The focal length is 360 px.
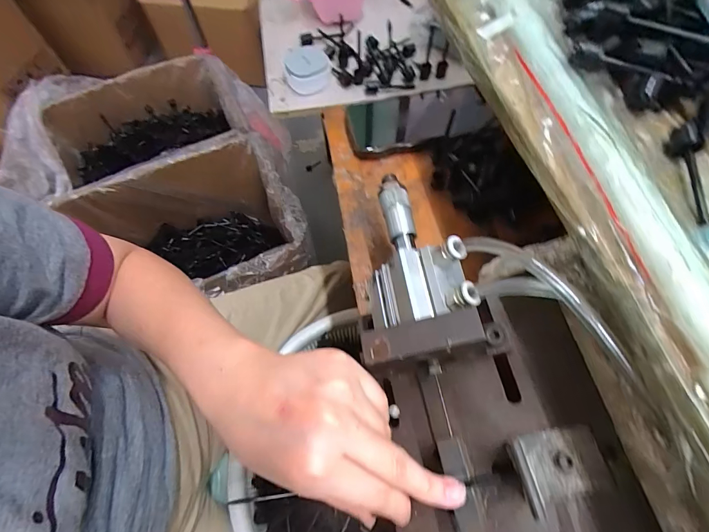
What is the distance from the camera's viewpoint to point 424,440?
25.5 centimetres

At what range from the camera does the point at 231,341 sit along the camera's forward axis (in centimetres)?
23.3

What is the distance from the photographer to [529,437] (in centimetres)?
22.8

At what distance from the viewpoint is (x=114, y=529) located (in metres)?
0.279

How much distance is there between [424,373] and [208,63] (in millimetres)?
963

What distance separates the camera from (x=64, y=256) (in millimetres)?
246

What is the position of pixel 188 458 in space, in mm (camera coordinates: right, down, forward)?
(-176, 203, 385)

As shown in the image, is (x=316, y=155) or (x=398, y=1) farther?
(x=316, y=155)

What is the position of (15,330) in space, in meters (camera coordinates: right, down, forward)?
(-0.196, 0.037, 0.210)

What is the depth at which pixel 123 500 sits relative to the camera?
29.3 centimetres

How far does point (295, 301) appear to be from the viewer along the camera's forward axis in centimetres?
50.4

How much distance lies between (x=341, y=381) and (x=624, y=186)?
6.85 inches

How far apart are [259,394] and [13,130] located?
93.9 cm

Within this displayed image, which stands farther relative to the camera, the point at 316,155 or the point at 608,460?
the point at 316,155

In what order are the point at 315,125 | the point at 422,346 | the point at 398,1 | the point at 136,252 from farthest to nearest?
the point at 315,125
the point at 398,1
the point at 136,252
the point at 422,346

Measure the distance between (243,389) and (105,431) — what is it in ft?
0.588

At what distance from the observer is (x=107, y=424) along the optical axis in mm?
297

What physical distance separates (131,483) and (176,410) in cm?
9.3

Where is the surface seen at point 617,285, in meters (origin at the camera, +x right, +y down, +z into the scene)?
(0.128, 0.010, 0.177)

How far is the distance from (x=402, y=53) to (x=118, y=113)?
2.726 feet

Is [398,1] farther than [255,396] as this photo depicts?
Yes

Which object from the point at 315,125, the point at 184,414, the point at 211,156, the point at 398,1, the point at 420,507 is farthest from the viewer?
the point at 315,125

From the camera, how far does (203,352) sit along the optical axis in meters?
0.225
